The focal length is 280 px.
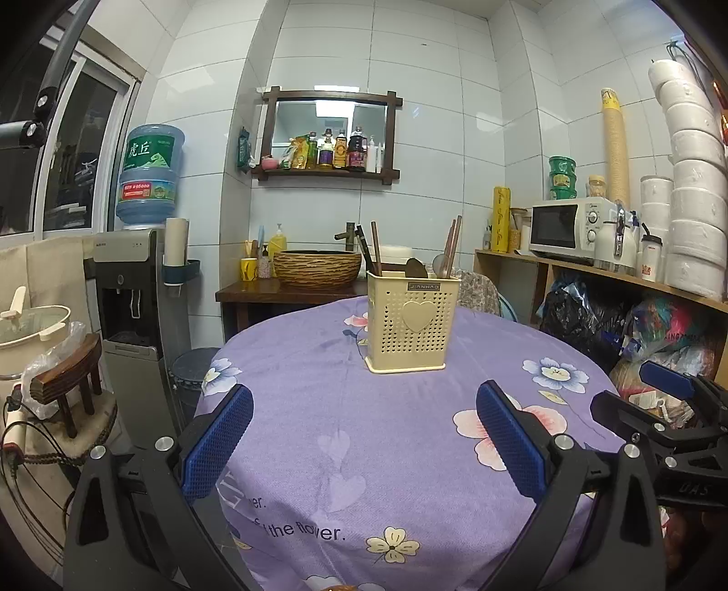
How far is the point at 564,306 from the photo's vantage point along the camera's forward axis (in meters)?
0.80

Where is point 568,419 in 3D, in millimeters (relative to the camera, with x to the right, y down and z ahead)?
(284, 159, 288)

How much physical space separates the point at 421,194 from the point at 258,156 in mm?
913

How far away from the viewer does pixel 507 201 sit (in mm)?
1272

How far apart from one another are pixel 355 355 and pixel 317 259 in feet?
2.01

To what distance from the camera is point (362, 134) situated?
4.105 ft

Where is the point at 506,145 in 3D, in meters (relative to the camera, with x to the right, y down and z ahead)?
(0.886, -1.001, 1.374)

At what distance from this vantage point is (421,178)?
4.630 feet

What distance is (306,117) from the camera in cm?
126.2

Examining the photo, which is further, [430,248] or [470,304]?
[430,248]

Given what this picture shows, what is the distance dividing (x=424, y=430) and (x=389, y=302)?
187 millimetres

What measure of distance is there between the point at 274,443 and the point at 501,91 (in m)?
2.12

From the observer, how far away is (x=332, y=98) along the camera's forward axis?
47.76 inches

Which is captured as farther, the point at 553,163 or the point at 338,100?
the point at 338,100

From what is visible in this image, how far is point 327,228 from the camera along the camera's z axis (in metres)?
1.42

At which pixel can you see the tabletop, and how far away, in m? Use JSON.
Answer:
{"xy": [410, 455], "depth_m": 0.254}

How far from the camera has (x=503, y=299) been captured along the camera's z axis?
1.27 m

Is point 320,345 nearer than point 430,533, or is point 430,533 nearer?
point 430,533
